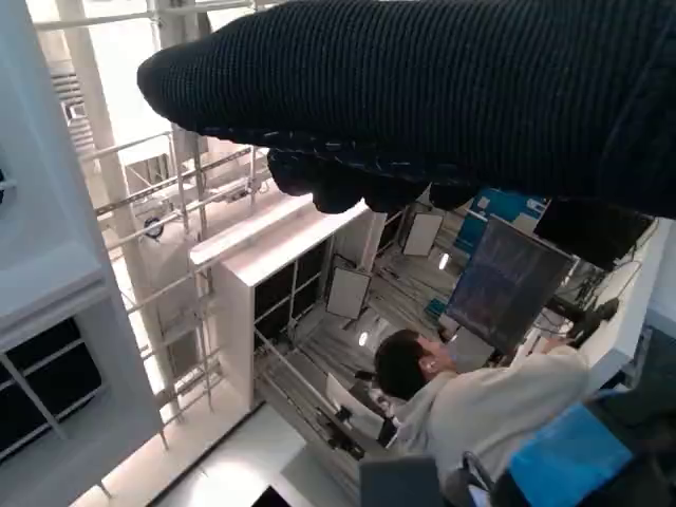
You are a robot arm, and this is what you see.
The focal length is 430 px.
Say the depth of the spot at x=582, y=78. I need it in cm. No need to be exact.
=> 5 cm
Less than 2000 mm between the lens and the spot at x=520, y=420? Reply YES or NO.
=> YES
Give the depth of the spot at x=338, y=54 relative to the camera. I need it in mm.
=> 67 mm
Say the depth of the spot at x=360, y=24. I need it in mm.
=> 66 mm
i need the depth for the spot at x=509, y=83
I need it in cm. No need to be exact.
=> 6 cm
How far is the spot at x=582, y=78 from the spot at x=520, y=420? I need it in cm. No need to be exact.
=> 93 cm
